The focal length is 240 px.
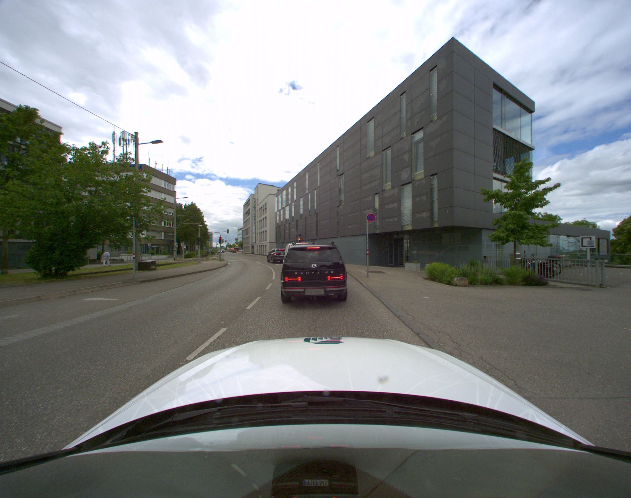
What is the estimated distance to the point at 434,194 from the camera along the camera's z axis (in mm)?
14410

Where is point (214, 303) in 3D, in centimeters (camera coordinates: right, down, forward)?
(-310, 163, 693)

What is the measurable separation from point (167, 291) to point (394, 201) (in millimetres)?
14956

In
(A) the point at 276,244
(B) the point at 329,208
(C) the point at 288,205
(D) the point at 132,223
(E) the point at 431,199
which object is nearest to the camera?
(D) the point at 132,223

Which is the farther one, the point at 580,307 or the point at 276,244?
the point at 276,244

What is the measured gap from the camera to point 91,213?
1042 cm

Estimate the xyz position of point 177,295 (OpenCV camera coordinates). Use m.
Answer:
(-5.22, 1.71, 8.63)

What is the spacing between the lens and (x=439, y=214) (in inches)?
548

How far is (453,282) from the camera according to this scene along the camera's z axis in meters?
9.56

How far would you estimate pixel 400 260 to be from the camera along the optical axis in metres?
22.4

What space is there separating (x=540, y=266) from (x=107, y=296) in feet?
61.0

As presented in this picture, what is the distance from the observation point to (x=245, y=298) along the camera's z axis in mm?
7590

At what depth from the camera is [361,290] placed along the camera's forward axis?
28.0 feet

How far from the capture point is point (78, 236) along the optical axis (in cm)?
1198

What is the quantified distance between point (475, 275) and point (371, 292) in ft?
17.8

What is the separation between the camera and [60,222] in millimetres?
9641

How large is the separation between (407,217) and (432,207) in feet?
6.73

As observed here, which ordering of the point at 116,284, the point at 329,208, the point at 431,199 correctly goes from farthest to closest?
the point at 329,208, the point at 431,199, the point at 116,284

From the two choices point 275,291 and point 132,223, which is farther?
point 132,223

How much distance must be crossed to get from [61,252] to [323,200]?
2225 cm

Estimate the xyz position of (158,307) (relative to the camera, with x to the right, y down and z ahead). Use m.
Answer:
(-4.68, 1.70, 6.82)

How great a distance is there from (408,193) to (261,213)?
2131 inches

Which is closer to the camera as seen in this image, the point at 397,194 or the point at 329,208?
the point at 397,194
